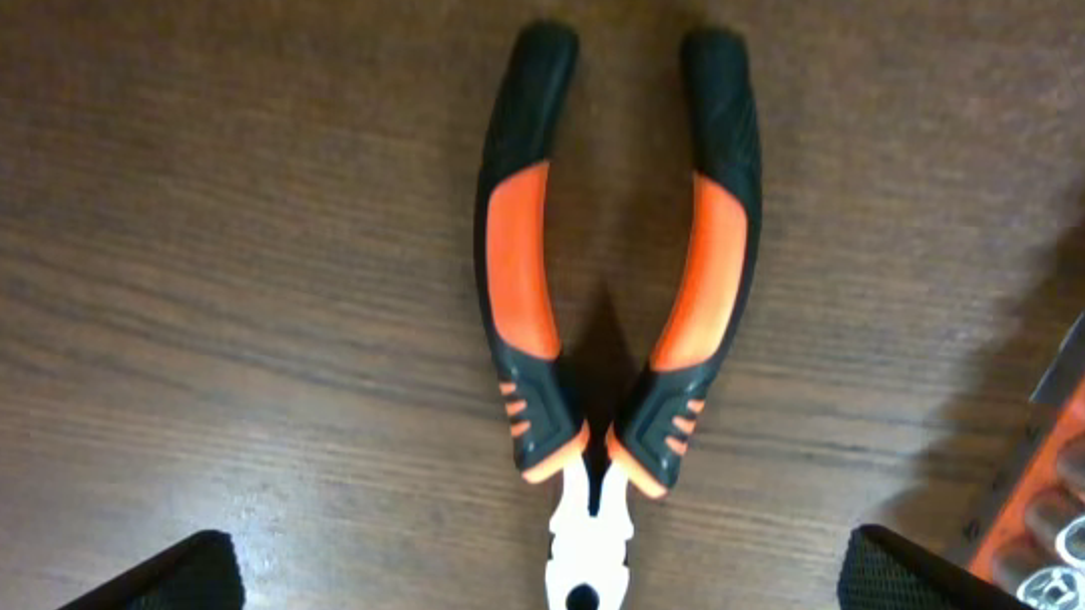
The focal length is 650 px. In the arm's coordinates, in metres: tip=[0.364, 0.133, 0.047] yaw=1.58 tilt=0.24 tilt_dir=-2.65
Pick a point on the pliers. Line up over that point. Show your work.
Pliers: at (554, 440)
Spot straight below the gripper: (562, 451)
Error right in the picture ≈ -0.002 m
Error up in the picture ≈ 0.002 m
Picture right, in the arm's axes = (cos(yaw), sin(yaw)) = (cos(1.58), sin(1.58)) = (-0.009, 1.000)
Picture up, in the arm's axes = (-sin(yaw), cos(yaw)) = (-1.000, -0.009)
Move = error right * picture right + error up * picture up = -0.002 * (-0.009, 1.000) + 0.002 * (-1.000, -0.009) = (-0.002, -0.002) m
Goal = tip + move = (0.364, 0.133) + (-0.002, -0.002) = (0.362, 0.131) m
Distance to move = sqrt((-0.002)^2 + (-0.002)^2) = 0.003 m
Lined up before the move (within 0.02 m)? 0.003 < 0.02, so yes
